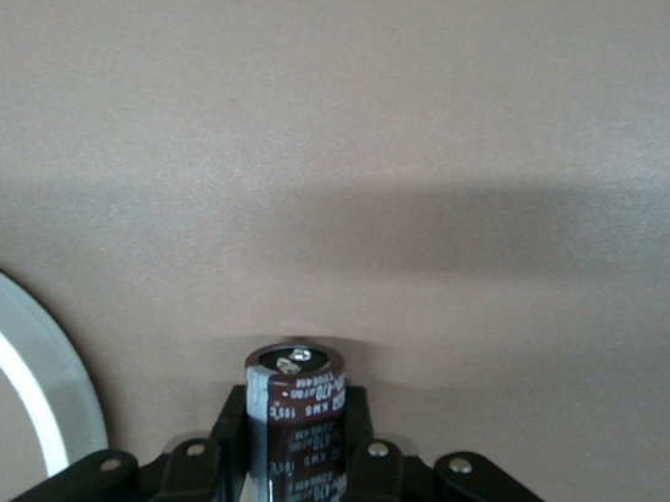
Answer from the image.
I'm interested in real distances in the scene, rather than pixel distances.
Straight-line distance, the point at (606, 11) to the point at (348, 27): 0.079 metres.
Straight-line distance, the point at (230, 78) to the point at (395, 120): 0.057 metres.
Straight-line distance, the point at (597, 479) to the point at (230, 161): 0.165 metres.
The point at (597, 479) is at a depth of 0.160 metres.
